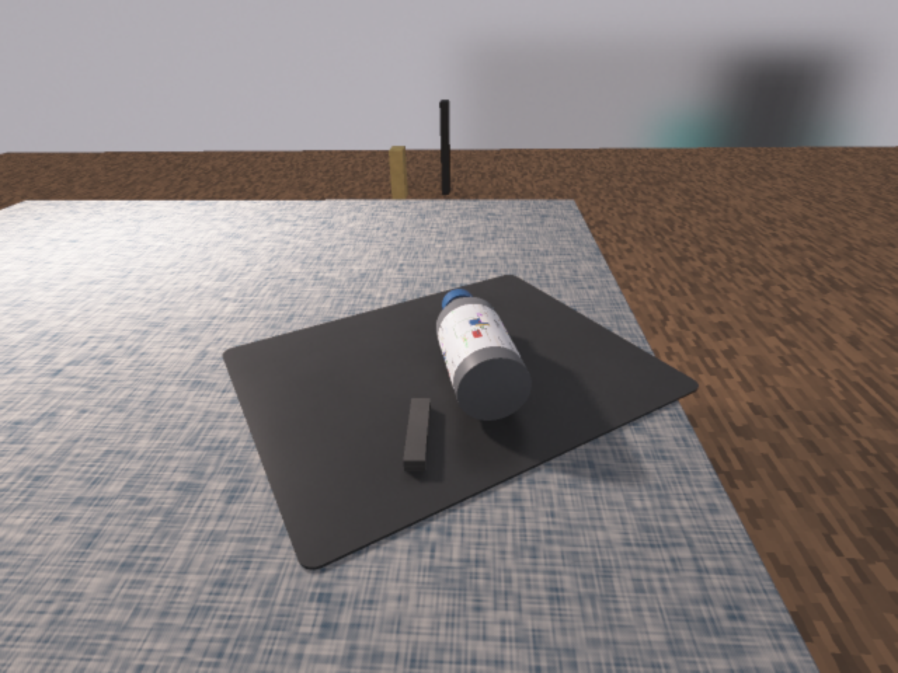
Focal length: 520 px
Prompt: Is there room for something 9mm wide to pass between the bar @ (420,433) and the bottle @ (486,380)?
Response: Yes

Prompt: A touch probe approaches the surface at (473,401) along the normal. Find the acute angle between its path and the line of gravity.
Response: Approx. 90°

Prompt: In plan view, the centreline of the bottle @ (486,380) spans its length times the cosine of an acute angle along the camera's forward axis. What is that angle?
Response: Approx. 9°

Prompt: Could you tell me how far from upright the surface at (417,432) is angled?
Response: Approx. 90°

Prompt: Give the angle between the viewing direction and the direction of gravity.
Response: Approx. 59°

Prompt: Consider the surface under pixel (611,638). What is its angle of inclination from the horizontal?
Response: Approx. 0°

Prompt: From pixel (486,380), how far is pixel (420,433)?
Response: Approx. 58mm

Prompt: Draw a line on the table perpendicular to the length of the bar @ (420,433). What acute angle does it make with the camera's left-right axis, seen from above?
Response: Approx. 2°

